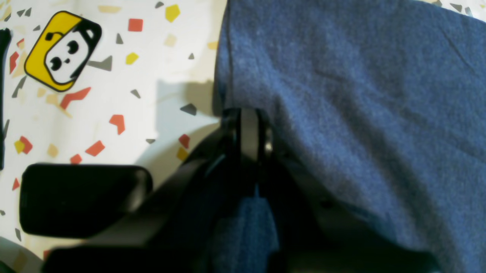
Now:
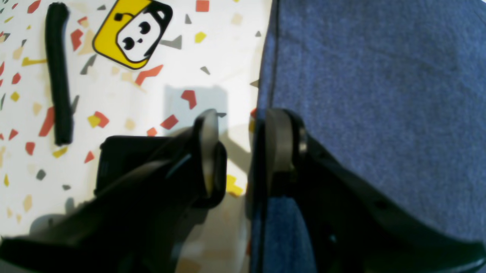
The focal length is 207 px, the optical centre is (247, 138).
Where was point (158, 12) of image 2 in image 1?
[87, 31]
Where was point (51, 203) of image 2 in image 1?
out of view
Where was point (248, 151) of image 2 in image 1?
hidden
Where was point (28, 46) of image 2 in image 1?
out of view
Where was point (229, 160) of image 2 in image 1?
hidden
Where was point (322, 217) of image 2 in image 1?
on the gripper
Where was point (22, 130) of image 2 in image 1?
out of view
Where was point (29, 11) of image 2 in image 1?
out of view
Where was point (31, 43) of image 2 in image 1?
out of view
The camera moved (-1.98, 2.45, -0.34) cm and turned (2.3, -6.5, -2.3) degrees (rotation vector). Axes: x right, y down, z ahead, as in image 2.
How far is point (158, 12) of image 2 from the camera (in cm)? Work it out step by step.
Match in image 1: (87, 31)
Lens distortion: small
Corrected for the turn = (87, 31) rotated by (-2.3, 6.5, 2.3) degrees = (128, 43)
Shift in y = 43 - 12 = 31 px
Pixels from centre = 43 - 138 = -95 px
Depth = (focal length * move down - pixels from centre * move ahead) / shift = (207 * 2.45 - (-95) * (-0.34)) / 31 = (507.15 - 32.3) / 31 = 474.85 / 31 = 15.3 cm
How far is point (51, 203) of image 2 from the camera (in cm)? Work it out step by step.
Match in image 1: out of view, so can't triangulate
Depth by eye ~ 12.6 cm
